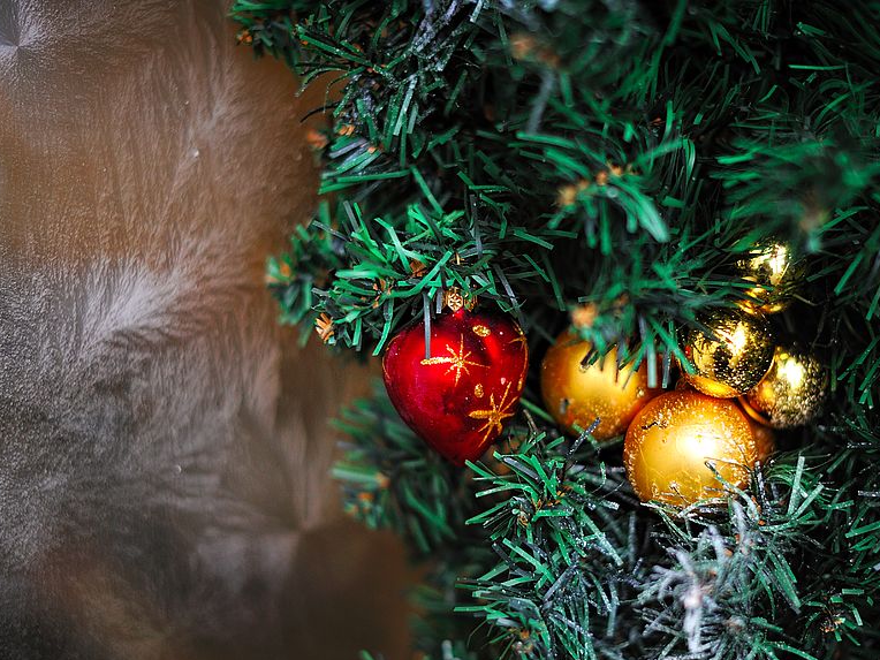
- the shiny gold bauble seen at 688,448 span across: 49 mm
- the red teardrop ornament seen at 457,380 physical width: 55 mm
